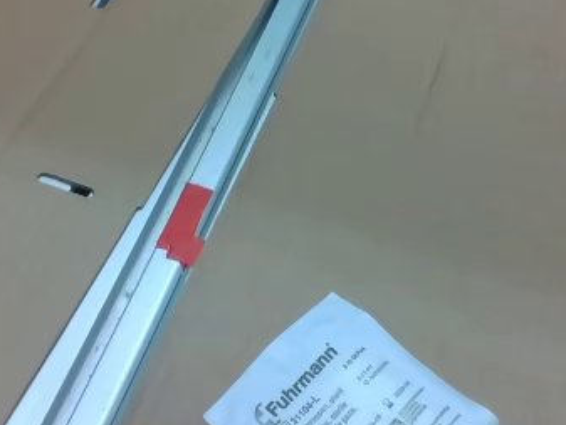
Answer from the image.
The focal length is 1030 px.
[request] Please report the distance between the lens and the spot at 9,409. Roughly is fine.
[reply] Somewhere near 16 inches.
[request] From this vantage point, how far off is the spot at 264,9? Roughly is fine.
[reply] About 22 inches.
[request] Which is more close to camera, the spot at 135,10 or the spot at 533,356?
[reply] The spot at 533,356 is the nearer one.
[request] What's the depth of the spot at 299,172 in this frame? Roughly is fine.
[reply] 19 inches.
